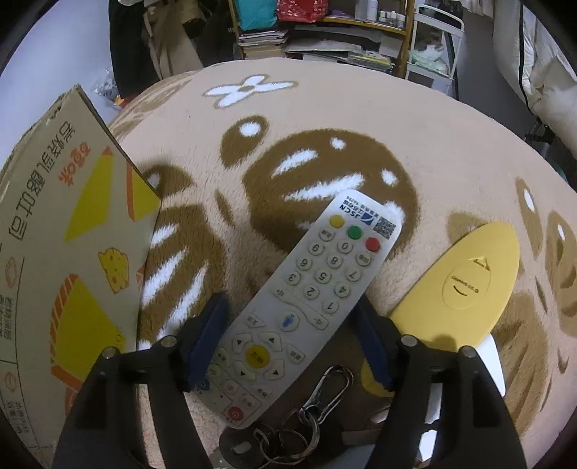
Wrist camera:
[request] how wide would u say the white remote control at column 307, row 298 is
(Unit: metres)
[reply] 0.044m or so.
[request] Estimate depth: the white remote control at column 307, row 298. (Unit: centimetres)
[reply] Estimated at 10.9cm.
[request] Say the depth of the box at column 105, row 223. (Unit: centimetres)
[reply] 8.9cm from the camera.
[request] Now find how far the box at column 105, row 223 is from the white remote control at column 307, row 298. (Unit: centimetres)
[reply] roughly 11.6cm
